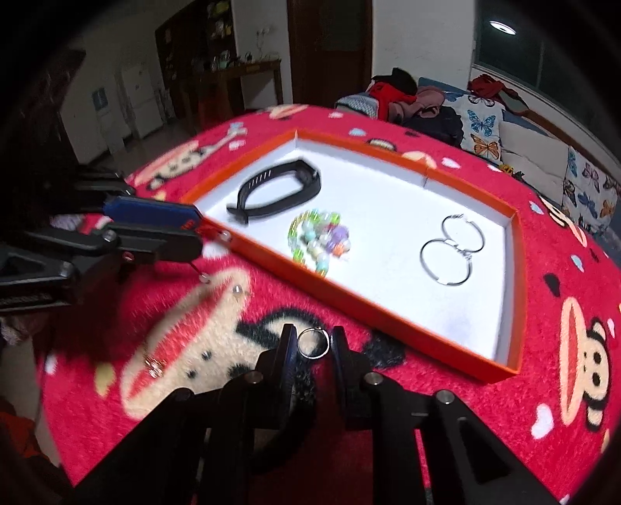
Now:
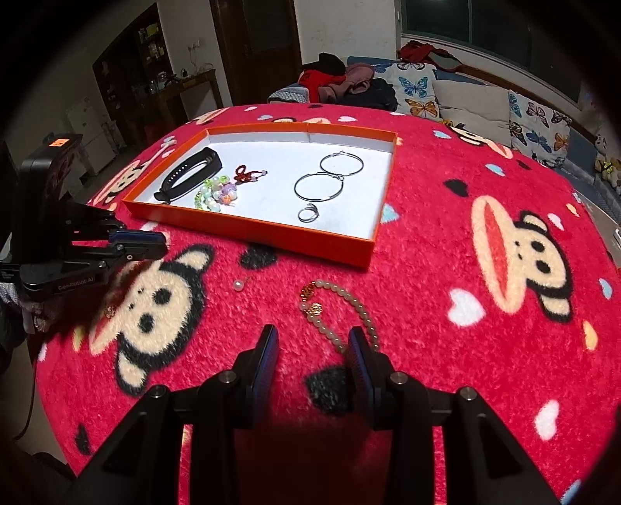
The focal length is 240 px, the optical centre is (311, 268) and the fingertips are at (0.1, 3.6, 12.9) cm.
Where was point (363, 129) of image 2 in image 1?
[484, 193]
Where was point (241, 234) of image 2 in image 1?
[366, 318]
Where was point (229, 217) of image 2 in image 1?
[354, 296]
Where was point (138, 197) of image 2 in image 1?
[202, 202]
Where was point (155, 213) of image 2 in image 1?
[228, 235]
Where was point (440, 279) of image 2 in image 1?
[534, 394]
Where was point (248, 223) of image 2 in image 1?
[384, 315]
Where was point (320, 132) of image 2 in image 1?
[438, 180]
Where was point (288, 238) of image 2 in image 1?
[427, 343]
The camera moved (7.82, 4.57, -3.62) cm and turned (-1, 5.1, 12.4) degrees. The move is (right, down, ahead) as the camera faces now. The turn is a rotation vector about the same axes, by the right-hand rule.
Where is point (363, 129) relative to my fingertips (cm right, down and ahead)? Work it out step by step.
In image 1: (484, 193)
Lens distortion: too large to triangulate
Depth ~ 23.0 cm
Right of the camera ~ 5.8 cm
Down from the camera ~ -15.5 cm
From the fingertips = (right, down, depth) - fingertips = (5.8, -15.5, 23.0) - (0.1, 3.6, 12.9) = (5.7, -19.1, 10.1) cm
Would the fingertips close on that exact spot? no
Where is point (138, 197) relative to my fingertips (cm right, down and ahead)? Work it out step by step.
In image 1: (202, 202)
Lens distortion: too large to triangulate
Depth ~ 22.4 cm
Right of the camera ~ -20.8 cm
Down from the camera ~ -8.6 cm
From the fingertips = (right, down, depth) - fingertips = (-20.8, -8.6, 22.4) - (0.1, 3.6, 12.9) = (-20.9, -12.2, 9.5) cm
Would the fingertips close on that exact spot? no
